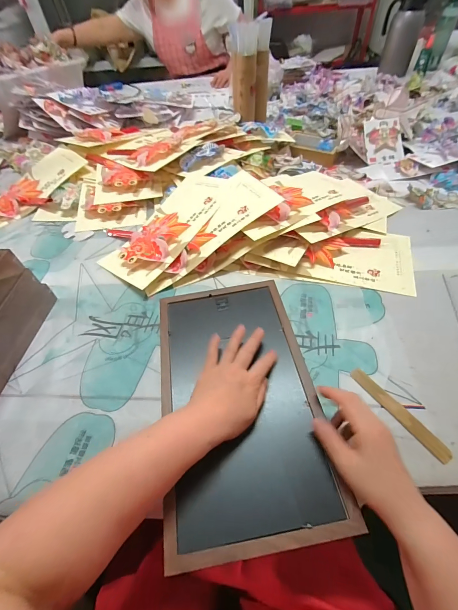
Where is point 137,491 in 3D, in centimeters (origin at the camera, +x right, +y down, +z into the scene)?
(-8.3, 16.9, 26.1)

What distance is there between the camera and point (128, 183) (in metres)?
0.75

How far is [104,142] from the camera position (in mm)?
858

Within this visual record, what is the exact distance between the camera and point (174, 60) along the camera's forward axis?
157.3cm

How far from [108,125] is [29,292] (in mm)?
800

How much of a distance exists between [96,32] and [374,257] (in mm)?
2292

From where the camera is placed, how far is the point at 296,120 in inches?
41.82

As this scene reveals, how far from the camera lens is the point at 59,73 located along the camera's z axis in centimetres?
133.3

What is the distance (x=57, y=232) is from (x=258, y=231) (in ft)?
1.68

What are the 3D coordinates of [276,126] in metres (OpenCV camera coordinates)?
(0.143, -0.541, 0.871)

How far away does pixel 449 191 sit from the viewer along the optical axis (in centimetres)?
73.4

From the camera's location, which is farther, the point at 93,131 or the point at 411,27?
the point at 411,27

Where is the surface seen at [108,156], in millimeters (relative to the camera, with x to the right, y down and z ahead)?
(-352, -433, 838)

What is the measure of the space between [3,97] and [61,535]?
5.502ft

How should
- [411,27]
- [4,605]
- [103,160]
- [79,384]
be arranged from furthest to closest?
1. [411,27]
2. [103,160]
3. [79,384]
4. [4,605]

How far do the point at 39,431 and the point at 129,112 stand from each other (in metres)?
1.09

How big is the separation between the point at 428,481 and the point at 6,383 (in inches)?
24.26

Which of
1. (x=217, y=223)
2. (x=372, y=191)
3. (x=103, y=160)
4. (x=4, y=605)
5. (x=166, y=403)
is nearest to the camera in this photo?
(x=4, y=605)

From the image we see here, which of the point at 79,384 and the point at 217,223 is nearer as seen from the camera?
the point at 79,384

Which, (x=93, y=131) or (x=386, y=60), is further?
(x=386, y=60)

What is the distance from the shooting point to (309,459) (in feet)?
1.06

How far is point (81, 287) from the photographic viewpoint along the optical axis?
0.58 metres

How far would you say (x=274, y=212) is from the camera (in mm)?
583
